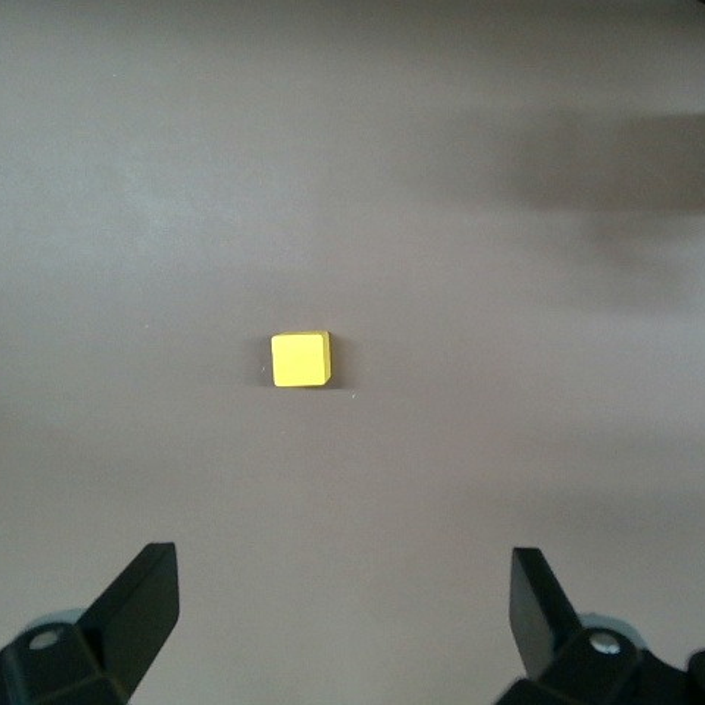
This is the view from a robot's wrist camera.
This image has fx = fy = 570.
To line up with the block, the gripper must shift left.
